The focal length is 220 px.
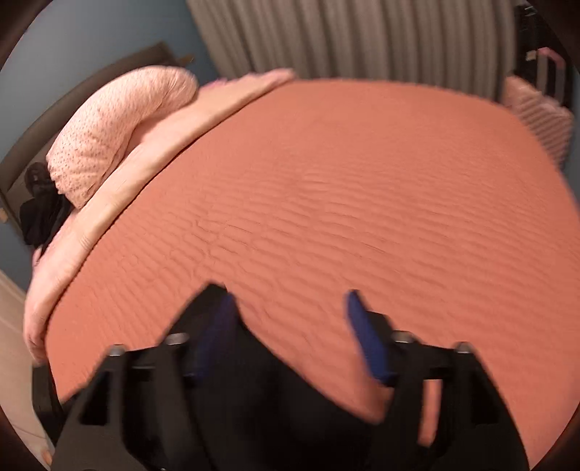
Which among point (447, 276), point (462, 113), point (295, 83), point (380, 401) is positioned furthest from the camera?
point (295, 83)

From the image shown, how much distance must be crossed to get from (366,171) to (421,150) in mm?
145

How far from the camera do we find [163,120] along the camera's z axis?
765mm

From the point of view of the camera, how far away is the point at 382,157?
37.3cm

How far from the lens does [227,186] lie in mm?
417

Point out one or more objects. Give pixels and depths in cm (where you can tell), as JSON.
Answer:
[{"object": "pants", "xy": [261, 391]}, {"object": "pink dotted pillow", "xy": [120, 127], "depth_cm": 55.5}]

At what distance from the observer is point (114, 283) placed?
32.8 cm

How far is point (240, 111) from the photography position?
0.719 metres

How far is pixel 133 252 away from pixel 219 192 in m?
0.221

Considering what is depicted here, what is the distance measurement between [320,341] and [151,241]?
0.361 meters

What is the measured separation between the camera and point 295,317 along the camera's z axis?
0.763 feet

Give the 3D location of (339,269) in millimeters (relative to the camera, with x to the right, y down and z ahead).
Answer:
(55, 41, 258)

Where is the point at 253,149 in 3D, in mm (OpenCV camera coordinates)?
(-92, -200, 495)

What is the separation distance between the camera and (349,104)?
56.9cm

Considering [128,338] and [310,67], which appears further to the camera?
[310,67]

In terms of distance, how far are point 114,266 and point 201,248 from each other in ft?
0.783

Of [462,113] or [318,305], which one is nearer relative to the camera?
[318,305]

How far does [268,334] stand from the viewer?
22.6cm
